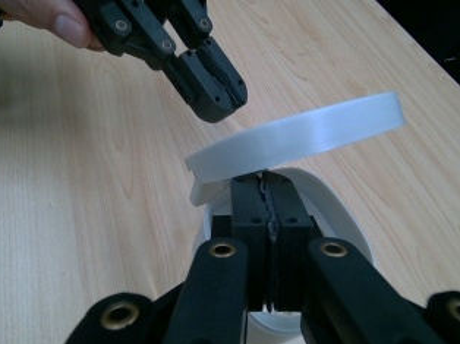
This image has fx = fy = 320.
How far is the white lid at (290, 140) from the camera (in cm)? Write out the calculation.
Actual size ≈ 1.1 cm
Opposite edges: (282, 118), (298, 158)
Size in pixels = √((298 - 282)² + (158 - 118)²) = 43 px
Depth = focal length × actual size / size in pixels = 320 × 1.1 / 43 = 8.2 cm
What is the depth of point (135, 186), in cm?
26.5
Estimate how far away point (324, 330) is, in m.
0.067
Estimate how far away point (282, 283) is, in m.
0.078
